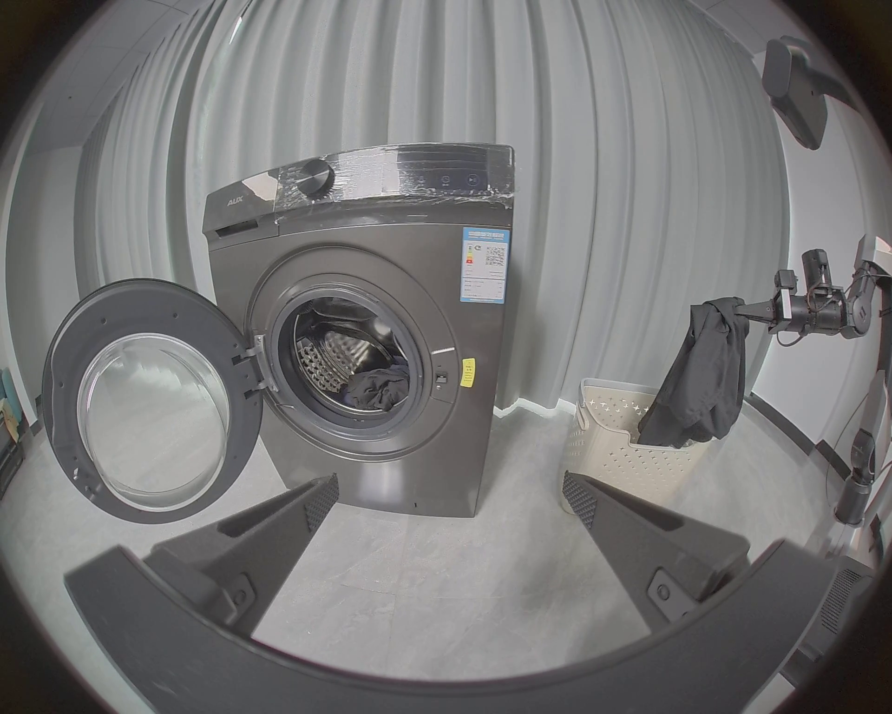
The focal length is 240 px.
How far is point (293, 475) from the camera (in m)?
0.590
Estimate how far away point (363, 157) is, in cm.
28.4
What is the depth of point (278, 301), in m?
0.391
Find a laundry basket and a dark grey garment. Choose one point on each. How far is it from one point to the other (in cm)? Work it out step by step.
Laundry basket: at (602, 450), depth ~ 48.9 cm
Dark grey garment: at (376, 387), depth ~ 55.3 cm
Difference across the image ~ 55.7 cm
Depth difference = 55.3 - 48.9 = 6.4 cm
Straight-line distance = sqrt(difference across the image**2 + depth difference**2) = sqrt(55.7**2 + 6.4**2) = 56.1 cm
